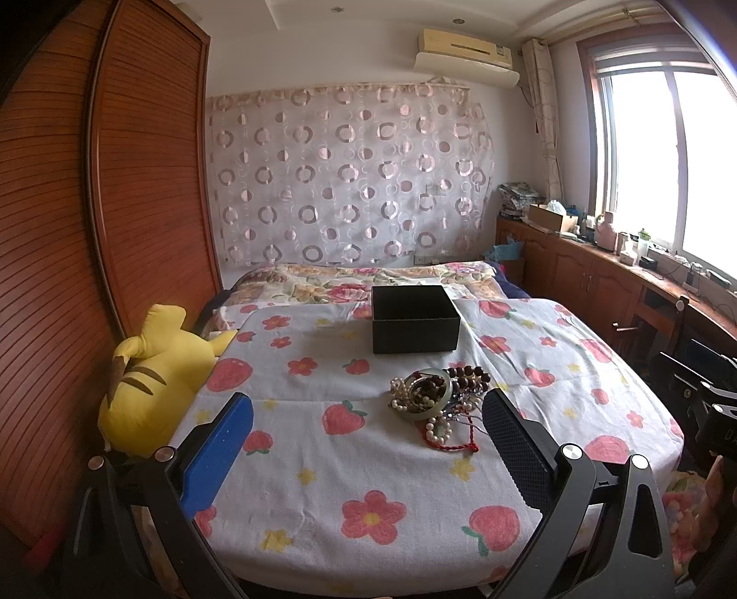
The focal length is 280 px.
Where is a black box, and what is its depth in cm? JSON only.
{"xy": [418, 308], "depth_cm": 51.0}
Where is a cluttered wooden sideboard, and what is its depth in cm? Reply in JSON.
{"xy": [584, 277], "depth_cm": 130.3}
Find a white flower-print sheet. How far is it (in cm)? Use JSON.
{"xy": [336, 498], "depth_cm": 21.7}
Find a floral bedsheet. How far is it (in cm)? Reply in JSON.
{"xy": [282, 284], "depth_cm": 133.8}
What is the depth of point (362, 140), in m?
1.875
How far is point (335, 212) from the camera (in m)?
2.108
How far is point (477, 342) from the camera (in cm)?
43.7
